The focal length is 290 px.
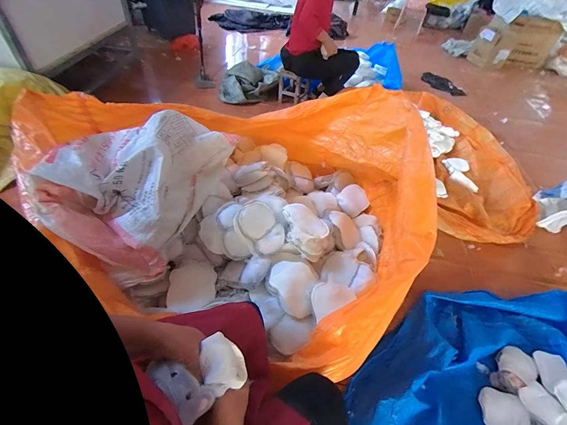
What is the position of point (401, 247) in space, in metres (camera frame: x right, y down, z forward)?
(0.342, 0.102, 0.824)

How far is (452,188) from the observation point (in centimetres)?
160.5

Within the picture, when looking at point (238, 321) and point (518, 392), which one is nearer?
point (238, 321)

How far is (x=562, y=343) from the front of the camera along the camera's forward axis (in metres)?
1.031

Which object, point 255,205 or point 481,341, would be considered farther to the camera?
point 481,341

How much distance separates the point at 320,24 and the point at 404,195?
4.273 ft

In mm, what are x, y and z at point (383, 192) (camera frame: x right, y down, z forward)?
(447, -91, 1273)

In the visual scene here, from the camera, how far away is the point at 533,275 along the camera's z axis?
4.217 feet

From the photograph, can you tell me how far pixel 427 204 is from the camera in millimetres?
841

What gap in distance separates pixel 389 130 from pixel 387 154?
0.306 ft

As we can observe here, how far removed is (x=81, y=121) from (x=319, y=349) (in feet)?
3.277

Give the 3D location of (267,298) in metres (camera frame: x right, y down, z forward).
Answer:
(-0.048, 0.256, 0.849)

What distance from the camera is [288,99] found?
218.2 cm

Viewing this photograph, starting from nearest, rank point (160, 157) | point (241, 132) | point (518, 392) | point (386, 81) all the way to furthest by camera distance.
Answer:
1. point (160, 157)
2. point (518, 392)
3. point (241, 132)
4. point (386, 81)

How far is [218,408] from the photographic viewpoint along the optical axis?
1.498 ft

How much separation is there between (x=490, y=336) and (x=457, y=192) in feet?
2.580

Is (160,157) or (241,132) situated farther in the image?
(241,132)

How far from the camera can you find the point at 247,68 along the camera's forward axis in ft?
6.658

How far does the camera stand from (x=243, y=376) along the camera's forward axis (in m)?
0.490

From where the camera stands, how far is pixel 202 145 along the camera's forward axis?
989 mm

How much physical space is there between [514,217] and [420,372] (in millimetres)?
998

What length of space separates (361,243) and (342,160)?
0.411 metres

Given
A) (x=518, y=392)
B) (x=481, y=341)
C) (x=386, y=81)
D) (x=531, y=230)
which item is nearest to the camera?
(x=518, y=392)
